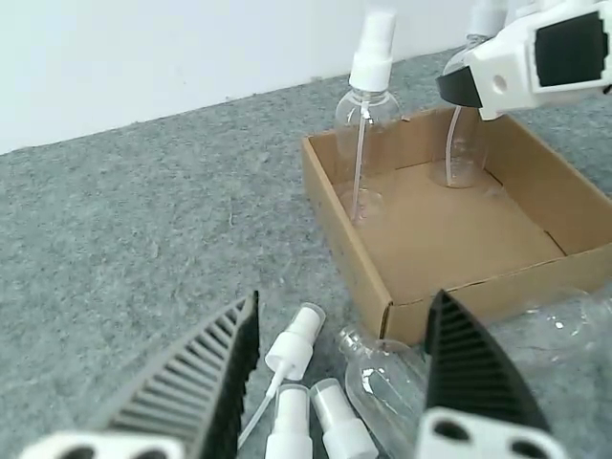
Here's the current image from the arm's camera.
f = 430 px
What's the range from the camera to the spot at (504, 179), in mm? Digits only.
315
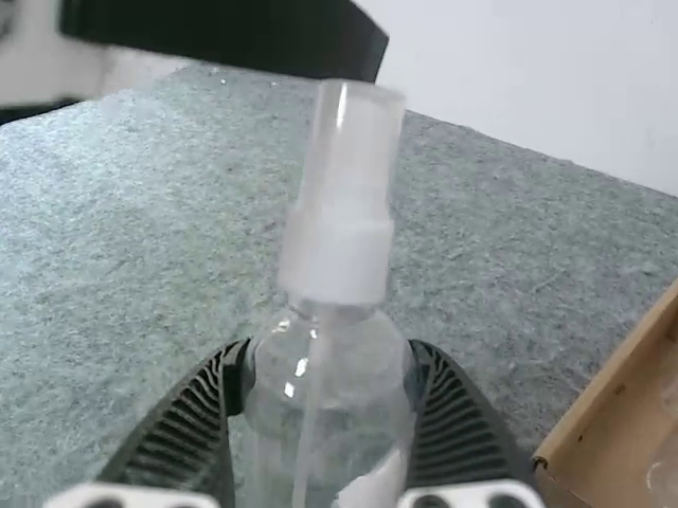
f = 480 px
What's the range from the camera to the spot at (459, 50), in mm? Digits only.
433
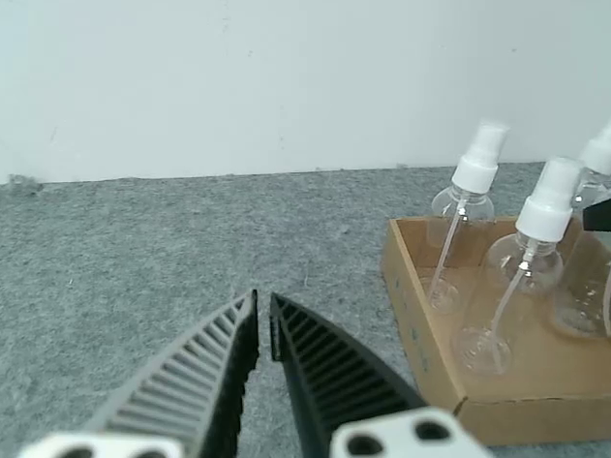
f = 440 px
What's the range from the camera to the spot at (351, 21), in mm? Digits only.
462
